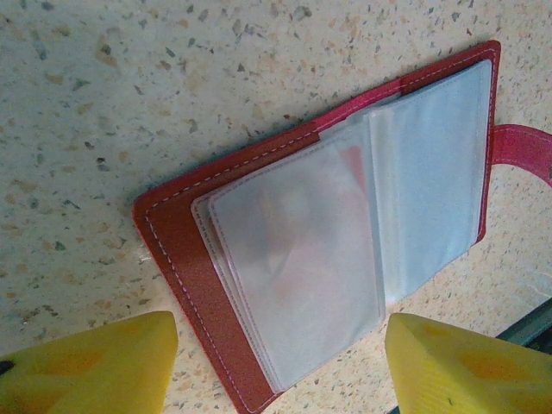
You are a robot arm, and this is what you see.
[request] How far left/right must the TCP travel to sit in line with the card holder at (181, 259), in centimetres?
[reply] Roughly 2.8 cm to the left.
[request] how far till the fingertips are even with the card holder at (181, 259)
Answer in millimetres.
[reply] Estimated 9 mm.
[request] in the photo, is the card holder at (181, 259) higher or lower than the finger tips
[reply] In the photo, the card holder at (181, 259) appears higher than the finger tips.
